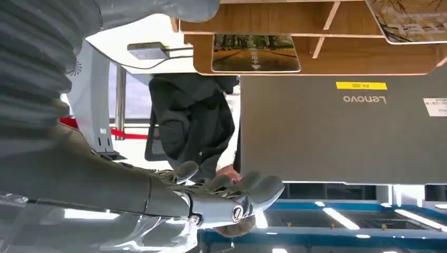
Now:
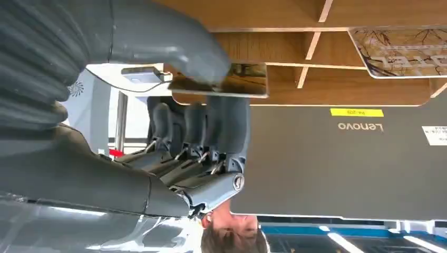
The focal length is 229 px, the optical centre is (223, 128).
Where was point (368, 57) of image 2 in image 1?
[384, 25]
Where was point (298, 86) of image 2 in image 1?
[313, 56]
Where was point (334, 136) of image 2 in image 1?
[338, 108]
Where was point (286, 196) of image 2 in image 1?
[293, 165]
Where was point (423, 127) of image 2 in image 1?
[424, 99]
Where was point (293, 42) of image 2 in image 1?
[311, 13]
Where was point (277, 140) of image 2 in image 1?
[284, 113]
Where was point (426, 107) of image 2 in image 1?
[429, 79]
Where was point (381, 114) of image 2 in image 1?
[385, 87]
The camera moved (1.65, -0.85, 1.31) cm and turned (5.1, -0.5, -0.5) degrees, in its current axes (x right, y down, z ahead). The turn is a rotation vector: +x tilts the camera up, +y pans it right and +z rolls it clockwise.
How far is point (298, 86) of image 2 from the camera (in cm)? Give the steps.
Match in image 1: (313, 56)
Lens distortion: small
Corrected for the turn = (313, 56) rotated by (-5.1, 0.5, 0.5) degrees = (314, 78)
Disparity in x = 314 - 298 = 16 px
Pixels from centre = 314 - 223 = 91 px
Depth = (focal length · move right - pixels from centre · move ahead) / disparity = (229 · 1.65 - 91 · 1.31) / 16 = (377.85 - 119.21) / 16 = 258.64 / 16 = 16.2 cm
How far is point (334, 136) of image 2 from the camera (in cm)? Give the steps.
Match in image 1: (338, 108)
Lens distortion: small
Corrected for the turn = (338, 108) rotated by (-5.1, 0.5, 0.5) degrees = (340, 129)
Disparity in y = 129 - 136 = -7 px, too small to triangulate
Estimated depth ≈ 29.8 cm
